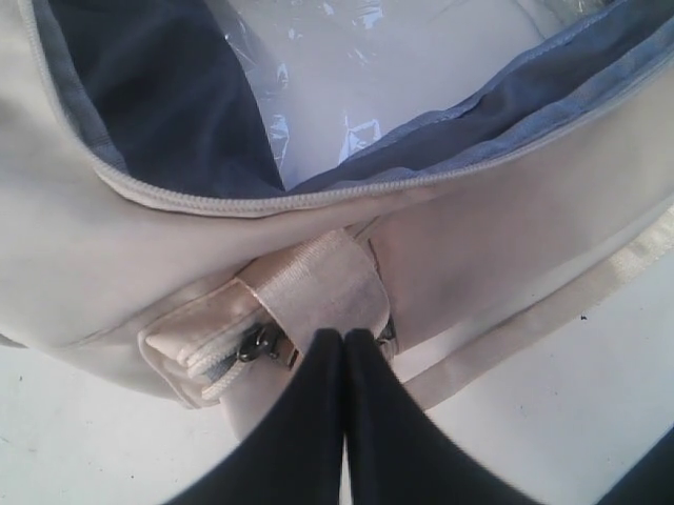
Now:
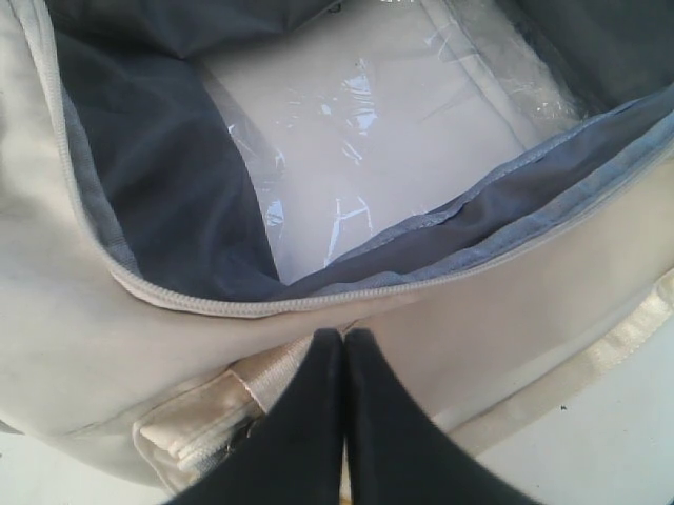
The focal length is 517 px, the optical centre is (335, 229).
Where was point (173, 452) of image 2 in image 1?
[181, 361]
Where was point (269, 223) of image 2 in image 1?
[272, 136]
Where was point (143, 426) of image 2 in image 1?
[149, 335]
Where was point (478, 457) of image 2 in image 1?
[496, 366]
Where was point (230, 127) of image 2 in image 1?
[226, 35]
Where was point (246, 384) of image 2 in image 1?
[254, 291]
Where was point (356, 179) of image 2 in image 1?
[364, 87]
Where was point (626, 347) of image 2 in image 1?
[650, 254]
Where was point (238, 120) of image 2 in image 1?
[235, 27]
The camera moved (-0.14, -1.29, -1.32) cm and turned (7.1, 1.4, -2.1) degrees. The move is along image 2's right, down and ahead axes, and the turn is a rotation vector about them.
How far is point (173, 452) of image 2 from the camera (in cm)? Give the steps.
Same point in image 1: (181, 361)
Lens distortion: small
Without the rotation = (181, 361) rotated by (-7.1, -1.4, 2.1) degrees = (154, 427)
Shift in y = 427 - 452 = -25 px
Pixels from centre = 427 - 229 = 198 px
Depth = (focal length * move down - pixels from centre * move ahead) / shift = (517 * (-1.29) - 198 * (-1.32)) / (-25) = (-666.93 - (-261.36)) / (-25) = -405.57 / (-25) = 16.2 cm
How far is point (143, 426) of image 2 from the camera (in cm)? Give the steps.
Same point in image 1: (149, 335)
Lens distortion: small
Without the rotation = (149, 335) rotated by (-7.1, -1.4, 2.1) degrees = (123, 398)
Shift in y = 398 - 426 = -28 px
Pixels from centre = 398 - 229 = 169 px
Depth = (focal length * move down - pixels from centre * move ahead) / shift = (517 * (-1.29) - 169 * (-1.32)) / (-28) = (-666.93 - (-223.08)) / (-28) = -443.85 / (-28) = 15.9 cm
